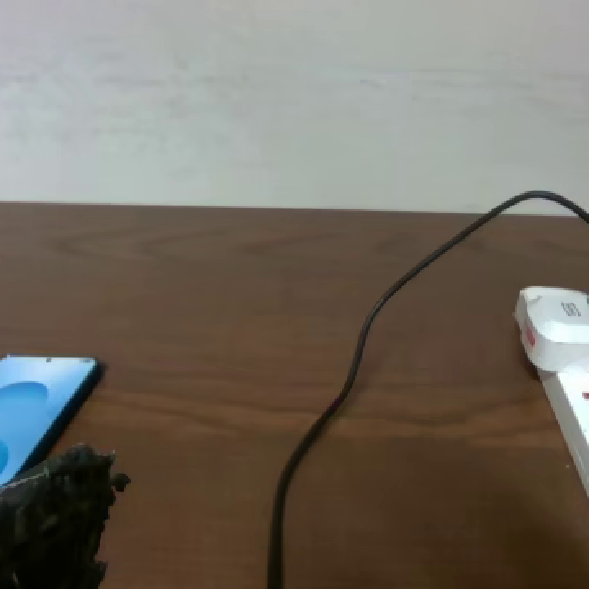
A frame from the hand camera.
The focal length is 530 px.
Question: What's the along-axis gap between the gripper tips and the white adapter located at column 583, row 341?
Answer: 22.1 cm in the pointing direction.

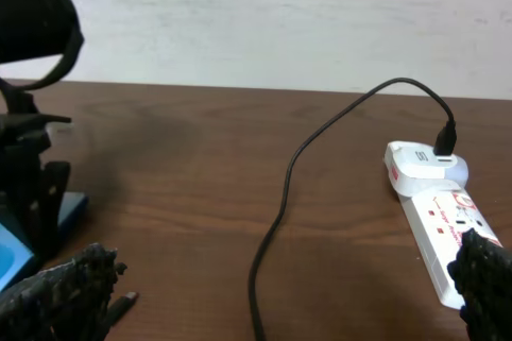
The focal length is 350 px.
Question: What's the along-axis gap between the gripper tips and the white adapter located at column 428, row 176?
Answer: 22.4 cm in the pointing direction.

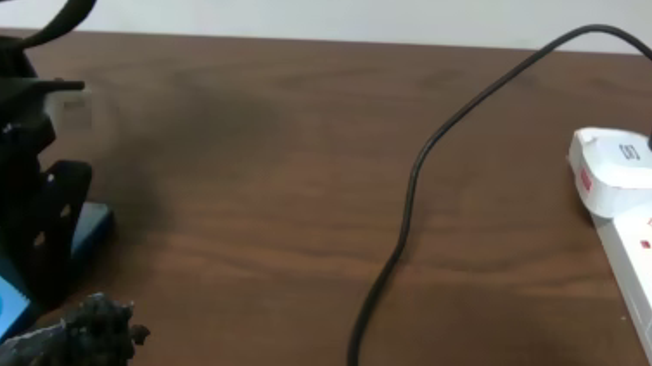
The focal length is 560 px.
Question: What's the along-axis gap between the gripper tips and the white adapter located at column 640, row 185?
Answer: 22.4 cm in the pointing direction.

